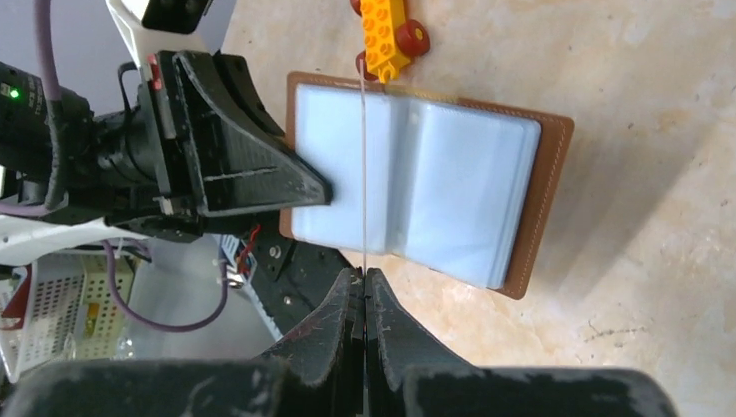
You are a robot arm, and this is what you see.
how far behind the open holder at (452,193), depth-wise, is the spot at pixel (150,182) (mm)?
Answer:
74
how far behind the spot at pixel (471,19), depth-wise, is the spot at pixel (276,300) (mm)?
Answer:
140
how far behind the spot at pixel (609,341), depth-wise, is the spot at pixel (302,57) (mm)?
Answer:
250
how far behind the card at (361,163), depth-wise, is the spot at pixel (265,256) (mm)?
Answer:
238
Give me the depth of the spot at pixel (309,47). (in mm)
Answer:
478
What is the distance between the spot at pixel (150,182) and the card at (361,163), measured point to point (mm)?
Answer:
162
